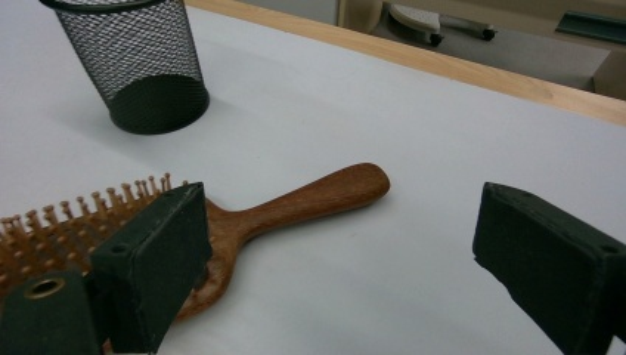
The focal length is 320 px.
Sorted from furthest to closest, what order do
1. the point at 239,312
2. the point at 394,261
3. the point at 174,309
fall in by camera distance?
the point at 394,261 → the point at 239,312 → the point at 174,309

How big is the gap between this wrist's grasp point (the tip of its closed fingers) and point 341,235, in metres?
0.094

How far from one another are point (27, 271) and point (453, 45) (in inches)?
75.33

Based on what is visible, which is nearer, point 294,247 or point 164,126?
point 294,247

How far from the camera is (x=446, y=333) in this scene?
165mm

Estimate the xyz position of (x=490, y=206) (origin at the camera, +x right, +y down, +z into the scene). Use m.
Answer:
(0.050, 0.008, 0.089)

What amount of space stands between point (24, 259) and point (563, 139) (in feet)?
1.238

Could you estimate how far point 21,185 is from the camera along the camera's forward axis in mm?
218

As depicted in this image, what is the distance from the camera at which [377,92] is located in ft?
1.025

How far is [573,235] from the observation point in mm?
67

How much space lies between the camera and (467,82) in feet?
1.154

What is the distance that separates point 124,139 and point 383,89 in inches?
9.24

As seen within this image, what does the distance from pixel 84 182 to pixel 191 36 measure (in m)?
0.133

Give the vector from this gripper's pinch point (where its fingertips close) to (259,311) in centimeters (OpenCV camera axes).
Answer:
(-3.7, 6.2, 5.6)

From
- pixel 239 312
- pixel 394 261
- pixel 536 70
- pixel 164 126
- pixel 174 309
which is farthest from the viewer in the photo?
pixel 536 70

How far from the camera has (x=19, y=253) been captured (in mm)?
146

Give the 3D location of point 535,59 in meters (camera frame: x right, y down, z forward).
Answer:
(1.125, -0.595, 1.599)

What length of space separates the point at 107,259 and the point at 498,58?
75.85 inches

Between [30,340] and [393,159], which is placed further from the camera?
[393,159]

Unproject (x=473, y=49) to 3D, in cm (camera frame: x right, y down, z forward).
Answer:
(83.6, -66.6, 164.8)

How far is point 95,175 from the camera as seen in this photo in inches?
8.94

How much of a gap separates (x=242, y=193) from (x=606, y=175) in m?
0.278

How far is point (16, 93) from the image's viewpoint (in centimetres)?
28.8

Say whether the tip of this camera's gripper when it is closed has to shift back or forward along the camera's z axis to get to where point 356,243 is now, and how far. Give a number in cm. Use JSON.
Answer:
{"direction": "forward", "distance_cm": 8.6}

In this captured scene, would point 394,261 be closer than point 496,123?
Yes

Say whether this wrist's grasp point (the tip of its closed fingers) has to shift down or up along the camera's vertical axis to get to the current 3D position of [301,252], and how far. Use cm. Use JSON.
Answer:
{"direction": "down", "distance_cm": 3.6}

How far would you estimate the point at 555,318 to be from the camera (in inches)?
2.79
